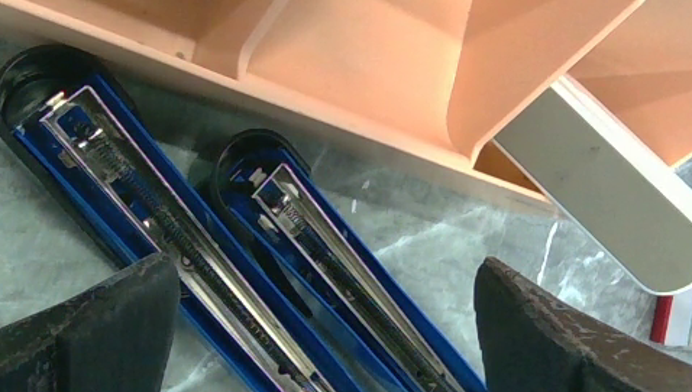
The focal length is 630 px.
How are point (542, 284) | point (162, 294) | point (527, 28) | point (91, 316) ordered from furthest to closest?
point (542, 284), point (527, 28), point (162, 294), point (91, 316)

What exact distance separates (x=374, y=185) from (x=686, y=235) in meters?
0.101

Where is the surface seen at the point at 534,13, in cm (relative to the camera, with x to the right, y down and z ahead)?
(5.5, -5.3, 18.0)

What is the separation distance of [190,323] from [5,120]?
7.0 centimetres

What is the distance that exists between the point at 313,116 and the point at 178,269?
0.178ft

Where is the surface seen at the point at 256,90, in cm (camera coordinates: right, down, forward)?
(-2.1, -2.5, 14.5)

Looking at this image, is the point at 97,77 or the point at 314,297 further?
the point at 314,297

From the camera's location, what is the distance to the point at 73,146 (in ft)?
0.486

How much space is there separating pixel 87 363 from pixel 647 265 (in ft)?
0.557

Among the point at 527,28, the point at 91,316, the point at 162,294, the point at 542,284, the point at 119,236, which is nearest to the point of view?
the point at 91,316

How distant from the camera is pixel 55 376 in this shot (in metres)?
0.088

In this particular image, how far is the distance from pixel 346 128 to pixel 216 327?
0.217 feet

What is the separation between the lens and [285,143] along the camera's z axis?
19.0cm

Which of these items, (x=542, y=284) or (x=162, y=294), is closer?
(x=162, y=294)

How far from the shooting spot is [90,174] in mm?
150

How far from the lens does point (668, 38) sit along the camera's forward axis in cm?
20.2

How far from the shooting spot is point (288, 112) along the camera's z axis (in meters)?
0.155

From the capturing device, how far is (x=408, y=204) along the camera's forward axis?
0.231 metres

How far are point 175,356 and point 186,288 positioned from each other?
0.096 ft

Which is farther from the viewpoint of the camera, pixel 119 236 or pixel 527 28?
pixel 527 28

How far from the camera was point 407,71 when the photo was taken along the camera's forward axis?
0.628 feet

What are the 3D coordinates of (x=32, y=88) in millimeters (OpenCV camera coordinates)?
(-74, -25, 148)

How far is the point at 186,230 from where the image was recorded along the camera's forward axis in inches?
6.45
